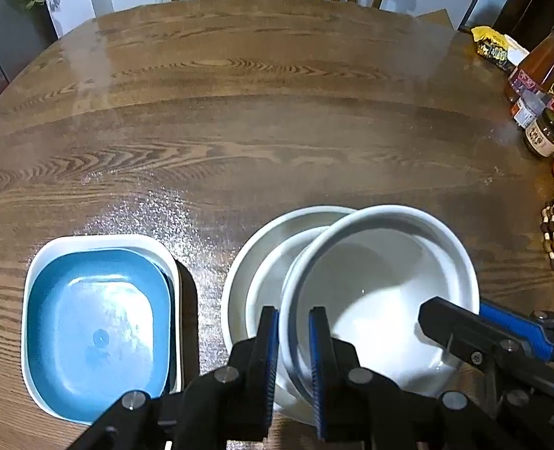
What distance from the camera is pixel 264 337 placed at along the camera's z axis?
9.5cm

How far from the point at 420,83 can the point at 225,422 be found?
1.526ft

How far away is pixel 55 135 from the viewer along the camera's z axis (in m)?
0.296

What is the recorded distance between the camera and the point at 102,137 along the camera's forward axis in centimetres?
29.5

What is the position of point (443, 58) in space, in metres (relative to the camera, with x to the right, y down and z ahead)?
(0.291, -0.305, 0.430)

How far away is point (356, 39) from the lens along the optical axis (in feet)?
1.372

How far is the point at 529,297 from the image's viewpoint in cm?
24.4

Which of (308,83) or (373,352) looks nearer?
(373,352)

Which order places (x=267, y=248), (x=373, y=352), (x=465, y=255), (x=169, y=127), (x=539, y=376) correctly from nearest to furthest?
(x=539, y=376), (x=465, y=255), (x=373, y=352), (x=267, y=248), (x=169, y=127)

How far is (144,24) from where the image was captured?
41.2 centimetres

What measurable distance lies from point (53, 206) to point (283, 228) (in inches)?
9.75

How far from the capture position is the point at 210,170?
0.281m

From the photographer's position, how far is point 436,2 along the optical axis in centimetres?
105.5

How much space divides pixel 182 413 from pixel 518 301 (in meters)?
0.334

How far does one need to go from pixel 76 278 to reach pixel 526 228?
47.9cm

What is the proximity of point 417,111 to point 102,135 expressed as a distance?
0.386 metres

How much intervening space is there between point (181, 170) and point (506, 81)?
0.624 meters

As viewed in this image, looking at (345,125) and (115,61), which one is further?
(115,61)

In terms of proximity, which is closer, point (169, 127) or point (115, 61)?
point (169, 127)

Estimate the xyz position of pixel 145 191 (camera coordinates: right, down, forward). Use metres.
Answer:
(-0.124, -0.032, 0.267)

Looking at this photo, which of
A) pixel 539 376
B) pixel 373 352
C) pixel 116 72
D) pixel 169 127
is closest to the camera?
pixel 539 376

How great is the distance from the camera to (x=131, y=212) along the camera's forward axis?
257mm

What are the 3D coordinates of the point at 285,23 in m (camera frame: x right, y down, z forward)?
(0.008, -0.332, 0.422)
